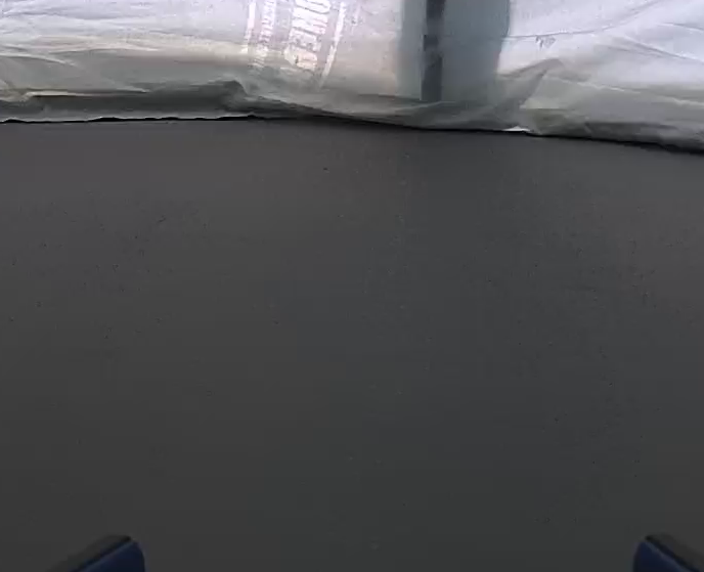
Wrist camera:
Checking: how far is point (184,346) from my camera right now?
around 0.436 meters
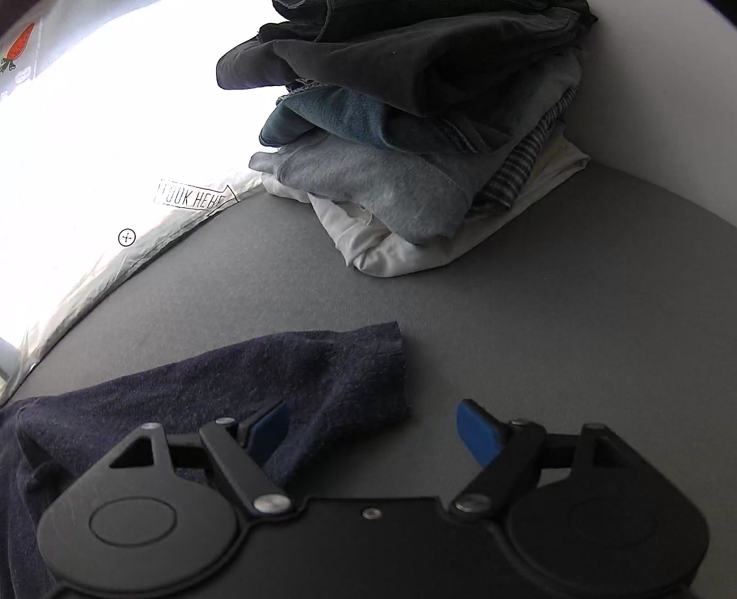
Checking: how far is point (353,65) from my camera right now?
around 0.162 meters
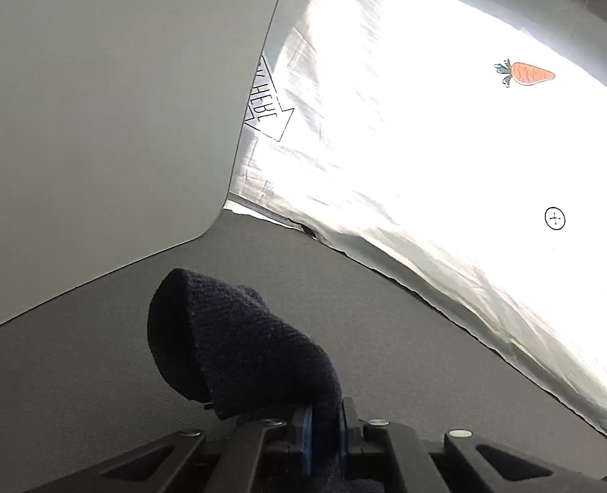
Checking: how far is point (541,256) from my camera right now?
around 0.408 meters
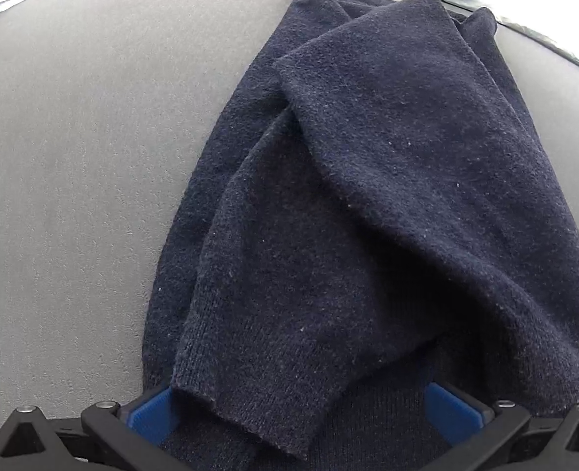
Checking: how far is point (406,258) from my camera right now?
around 0.179 meters
